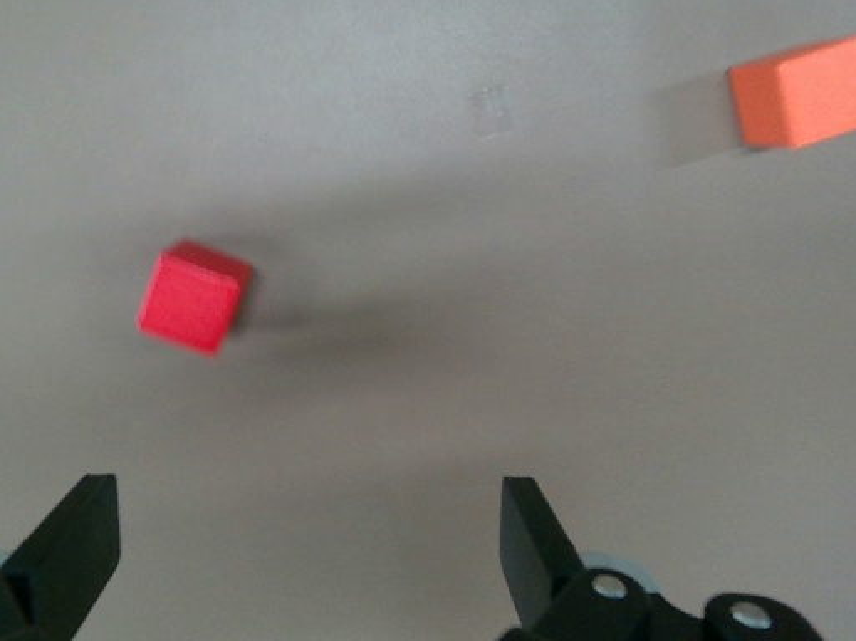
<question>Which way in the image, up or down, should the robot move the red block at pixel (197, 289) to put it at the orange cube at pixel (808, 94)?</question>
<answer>up</answer>
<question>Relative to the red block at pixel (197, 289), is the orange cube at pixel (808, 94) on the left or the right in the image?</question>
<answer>right</answer>
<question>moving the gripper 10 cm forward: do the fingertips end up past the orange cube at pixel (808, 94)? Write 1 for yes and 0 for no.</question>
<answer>0</answer>
